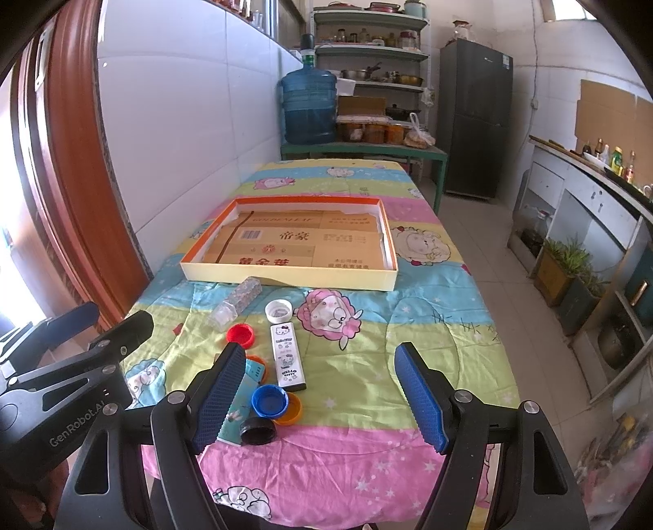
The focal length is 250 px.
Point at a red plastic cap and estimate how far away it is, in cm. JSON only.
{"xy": [240, 335], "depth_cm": 26.5}
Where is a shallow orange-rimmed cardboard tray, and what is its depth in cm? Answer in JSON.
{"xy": [286, 281], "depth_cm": 32.3}
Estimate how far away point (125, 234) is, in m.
0.292
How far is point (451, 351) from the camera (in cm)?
24.2
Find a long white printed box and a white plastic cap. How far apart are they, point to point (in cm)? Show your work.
Long white printed box: at (288, 356), depth: about 23.7 cm
White plastic cap: at (278, 311), depth: about 28.8 cm
Gap across the image: about 4.2 cm
Depth gap = 28.8 - 23.7 = 5.1 cm
Total distance = sqrt(gap across the image^2 + depth gap^2) = sqrt(4.2^2 + 5.1^2) = 6.6 cm
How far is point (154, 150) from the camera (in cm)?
32.1
